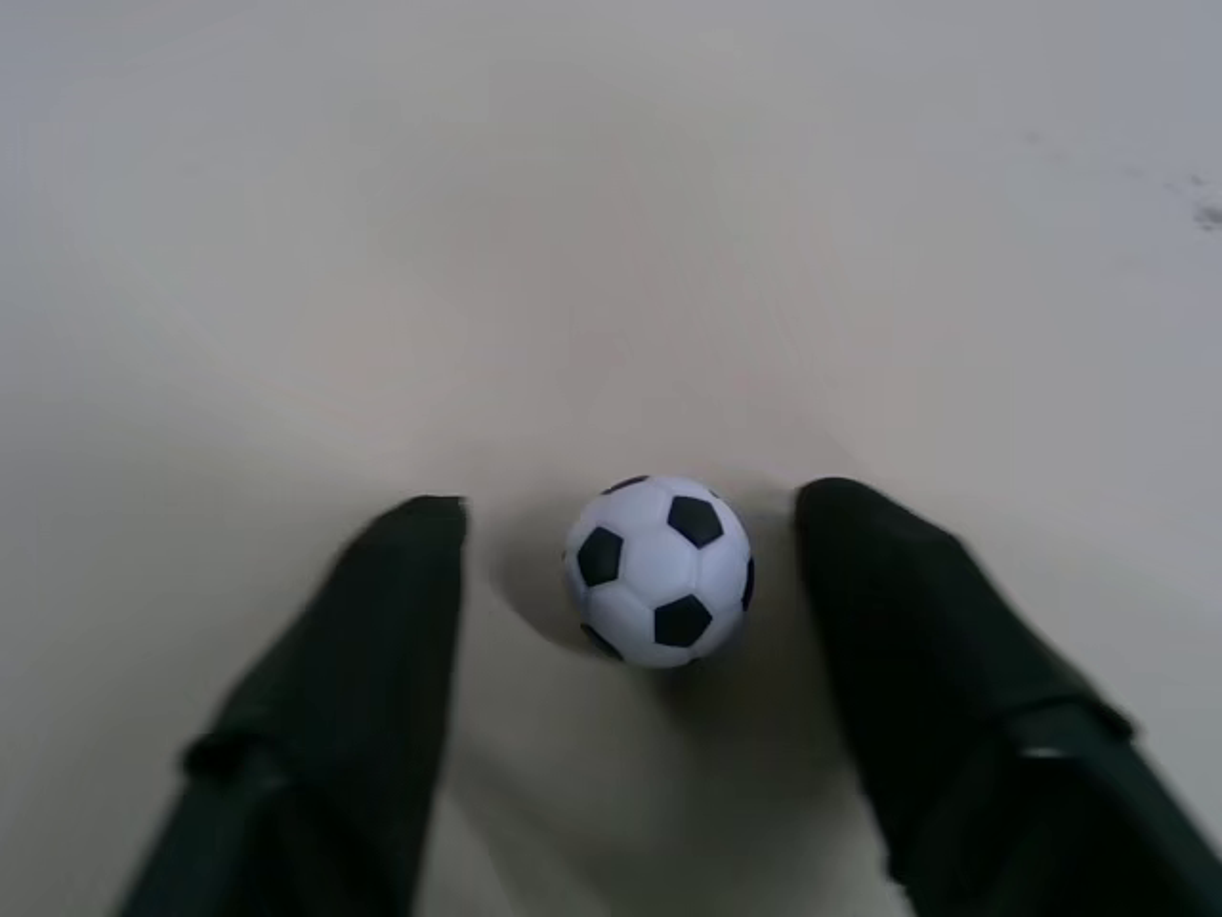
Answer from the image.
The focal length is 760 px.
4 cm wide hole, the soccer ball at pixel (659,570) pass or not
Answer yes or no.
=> yes
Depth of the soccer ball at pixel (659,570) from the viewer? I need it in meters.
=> I'd say 0.081 m.
